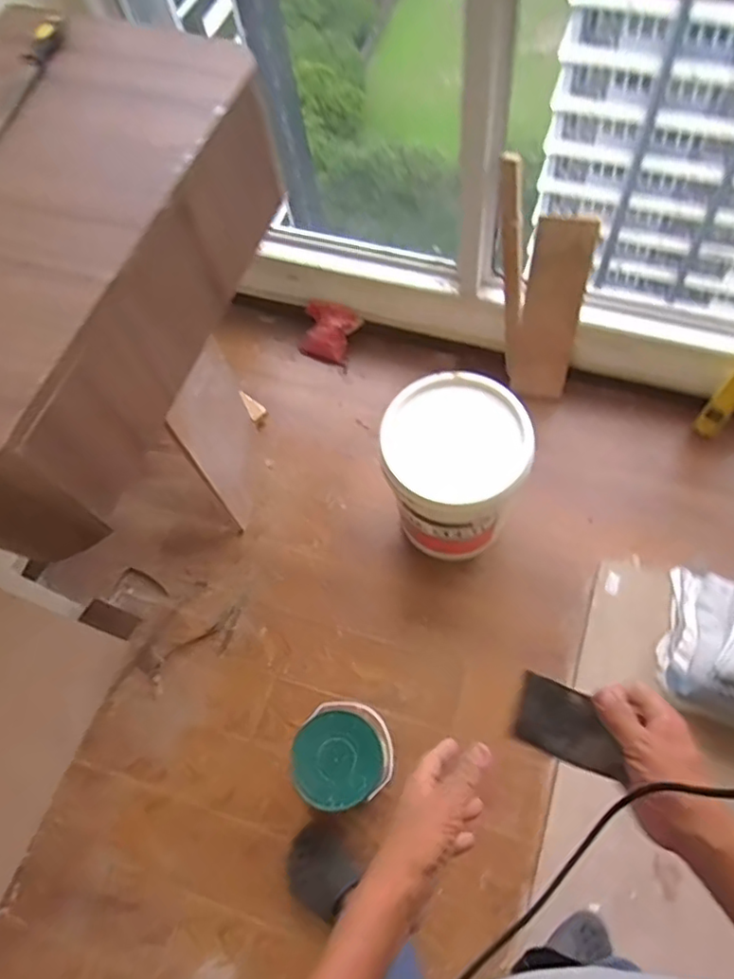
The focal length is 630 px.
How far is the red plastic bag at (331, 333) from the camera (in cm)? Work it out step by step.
Opposite edges: (338, 303), (322, 361)
Real span ≈ 16.8 cm
Span in pixels = sqrt((338 - 322)^2 + (361 - 303)^2) = 60 px
Distance from the camera = focal length * real span / span in pixels = 630 * 16.8 / 60 = 176.4 cm
